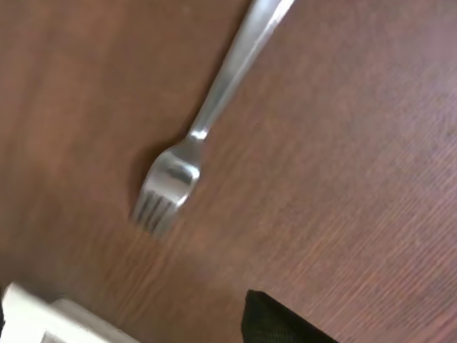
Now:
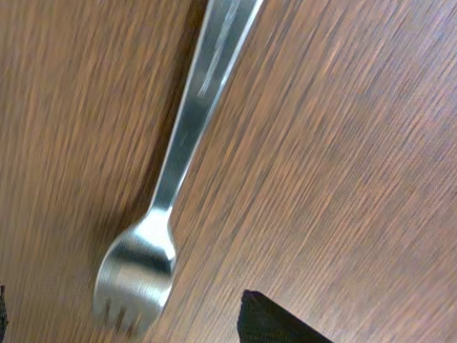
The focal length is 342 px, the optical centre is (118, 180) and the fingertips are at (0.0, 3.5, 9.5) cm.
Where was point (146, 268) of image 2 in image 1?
[176, 181]
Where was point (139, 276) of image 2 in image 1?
[170, 185]
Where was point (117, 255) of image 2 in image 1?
[158, 167]
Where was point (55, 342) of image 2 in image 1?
[99, 235]
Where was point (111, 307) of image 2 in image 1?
[146, 207]
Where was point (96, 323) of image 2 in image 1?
[133, 221]
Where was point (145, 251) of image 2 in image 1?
[178, 170]
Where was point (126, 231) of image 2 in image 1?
[169, 151]
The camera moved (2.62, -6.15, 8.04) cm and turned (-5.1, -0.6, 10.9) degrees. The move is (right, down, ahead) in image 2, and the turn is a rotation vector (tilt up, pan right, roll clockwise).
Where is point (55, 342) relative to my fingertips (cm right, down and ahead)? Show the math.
Same point in image 1: (99, 235)
Lens distortion: small
Corrected for the turn = (99, 235) rotated by (5.1, 0.6, -10.9) degrees = (111, 207)
Disparity in y = 207 - 342 = -135 px
Pixels from centre = 207 - 180 = 27 px
Depth = (focal length · move down - pixels from centre · move ahead) / disparity = (342 · (-6.15) - 27 · 8.04) / (-135) = (-2103.3 - 217.08) / (-135) = -2320.38 / (-135) = 17.2 cm
Right of the camera = (x - centre x) · depth / focal length = (55 - 118) · 17.2 / 342 = -3.2 cm
Down from the camera = (y - centre y) · depth / focal length = (342 - 180) · 17.2 / 342 = 8.1 cm
From the fingertips = (right, down, depth) - fingertips = (-3.2, 8.1, 17.2) - (0.0, 3.5, 9.5) = (-3.2, 4.6, 7.7) cm
Between the fingers? no
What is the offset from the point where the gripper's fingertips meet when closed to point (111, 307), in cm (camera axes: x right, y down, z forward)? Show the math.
Same point in image 1: (146, 207)
Lens distortion: small
Corrected for the turn = (146, 207) rotated by (5.1, 0.6, -10.9) degrees = (151, 171)
Disparity in y = 171 - 307 = -136 px
Pixels from centre = 171 - 180 = -9 px
Depth = (focal length · move down - pixels from centre · move ahead) / disparity = (342 · (-6.15) - (-9) · 8.04) / (-136) = (-2103.3 - (-72.36)) / (-136) = -2030.94 / (-136) = 14.9 cm
Right of the camera = (x - centre x) · depth / focal length = (111 - 118) · 14.9 / 342 = -0.3 cm
Down from the camera = (y - centre y) · depth / focal length = (307 - 180) · 14.9 / 342 = 5.5 cm
From the fingertips = (right, down, depth) - fingertips = (-0.3, 5.5, 14.9) - (0.0, 3.5, 9.5) = (-0.3, 2.0, 5.4) cm
Between the fingers? no
